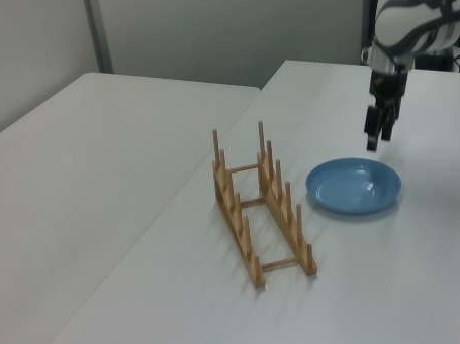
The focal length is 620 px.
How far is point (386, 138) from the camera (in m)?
1.398
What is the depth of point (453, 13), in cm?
102.7
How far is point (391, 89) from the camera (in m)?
1.274
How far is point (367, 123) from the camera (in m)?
1.286
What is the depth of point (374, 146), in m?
1.320
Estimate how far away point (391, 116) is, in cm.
135.8
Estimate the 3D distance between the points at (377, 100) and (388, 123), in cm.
10.7
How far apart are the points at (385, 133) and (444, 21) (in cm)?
37.8
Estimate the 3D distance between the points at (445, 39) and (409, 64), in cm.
11.1
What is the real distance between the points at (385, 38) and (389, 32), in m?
0.014
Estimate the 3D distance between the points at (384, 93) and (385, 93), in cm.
0.2
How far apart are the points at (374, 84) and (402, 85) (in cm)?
5.8
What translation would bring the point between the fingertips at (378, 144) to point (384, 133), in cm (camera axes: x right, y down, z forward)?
2.0, -2.9, 2.9
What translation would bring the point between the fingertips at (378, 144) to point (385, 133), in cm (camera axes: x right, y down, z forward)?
2.2, -2.9, 2.8
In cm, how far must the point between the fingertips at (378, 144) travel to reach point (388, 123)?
5.9
